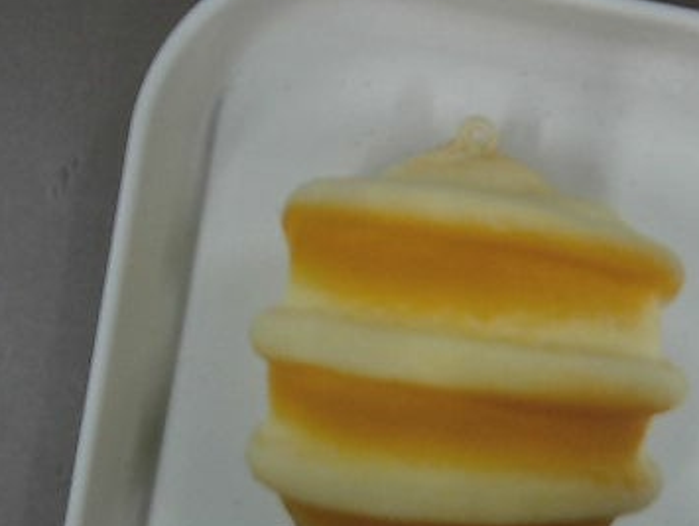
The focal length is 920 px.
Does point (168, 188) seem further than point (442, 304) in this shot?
Yes

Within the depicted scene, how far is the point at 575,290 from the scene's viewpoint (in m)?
0.111

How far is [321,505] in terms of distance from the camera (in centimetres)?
10.8

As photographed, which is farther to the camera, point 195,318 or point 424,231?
point 195,318

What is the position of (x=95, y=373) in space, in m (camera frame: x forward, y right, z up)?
(0.146, -0.040, -0.017)

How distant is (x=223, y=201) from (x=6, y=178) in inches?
1.47

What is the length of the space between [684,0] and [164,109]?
0.087 metres

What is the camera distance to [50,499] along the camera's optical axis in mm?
163

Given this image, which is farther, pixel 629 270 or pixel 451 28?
pixel 451 28

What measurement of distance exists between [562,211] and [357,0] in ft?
0.181

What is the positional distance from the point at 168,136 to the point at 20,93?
0.029m

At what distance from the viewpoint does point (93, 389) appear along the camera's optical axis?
0.479 feet

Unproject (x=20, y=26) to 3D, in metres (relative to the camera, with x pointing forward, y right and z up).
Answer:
(0.154, -0.055, 0.039)

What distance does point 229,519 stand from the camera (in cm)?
16.0

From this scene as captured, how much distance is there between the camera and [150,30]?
0.153 m

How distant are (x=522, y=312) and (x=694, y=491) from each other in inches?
2.78

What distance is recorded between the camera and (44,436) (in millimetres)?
162

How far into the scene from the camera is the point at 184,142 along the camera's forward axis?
15.0 cm

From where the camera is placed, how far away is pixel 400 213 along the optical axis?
11.0 centimetres

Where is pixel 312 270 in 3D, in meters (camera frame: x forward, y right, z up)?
(0.115, -0.005, -0.001)

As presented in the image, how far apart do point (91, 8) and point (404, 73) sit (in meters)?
0.053
